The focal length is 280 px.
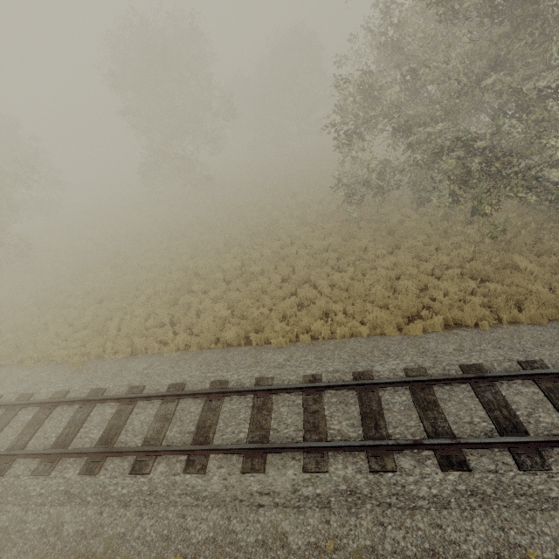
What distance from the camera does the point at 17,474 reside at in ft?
23.6

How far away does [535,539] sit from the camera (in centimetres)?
469

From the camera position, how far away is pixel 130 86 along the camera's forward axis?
81.2ft

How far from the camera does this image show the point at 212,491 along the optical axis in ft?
19.9

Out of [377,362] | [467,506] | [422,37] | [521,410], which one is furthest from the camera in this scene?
[422,37]

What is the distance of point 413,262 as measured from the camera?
42.8 feet

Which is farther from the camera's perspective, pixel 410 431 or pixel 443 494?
pixel 410 431

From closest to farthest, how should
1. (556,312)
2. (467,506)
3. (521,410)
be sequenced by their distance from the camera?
1. (467,506)
2. (521,410)
3. (556,312)

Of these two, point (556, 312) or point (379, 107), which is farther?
point (379, 107)

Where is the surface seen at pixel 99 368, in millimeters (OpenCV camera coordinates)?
(-6589, 3239, 10211)

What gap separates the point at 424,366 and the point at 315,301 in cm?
469

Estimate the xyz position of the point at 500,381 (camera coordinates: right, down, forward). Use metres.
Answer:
(5.43, 2.51, 6.88)

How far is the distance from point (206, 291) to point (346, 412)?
371 inches

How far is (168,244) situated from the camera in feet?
67.7

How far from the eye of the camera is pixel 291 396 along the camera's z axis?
7.61 metres

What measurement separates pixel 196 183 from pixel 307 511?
100.0ft

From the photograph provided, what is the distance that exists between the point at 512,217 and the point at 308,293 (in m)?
10.7

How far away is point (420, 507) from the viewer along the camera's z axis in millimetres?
5281

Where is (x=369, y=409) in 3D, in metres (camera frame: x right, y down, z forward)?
(2.21, 3.18, 6.85)

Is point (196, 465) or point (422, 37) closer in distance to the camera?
point (196, 465)

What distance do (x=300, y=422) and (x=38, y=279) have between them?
20.4 metres

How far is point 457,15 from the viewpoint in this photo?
807 centimetres

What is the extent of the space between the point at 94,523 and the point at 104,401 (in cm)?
323
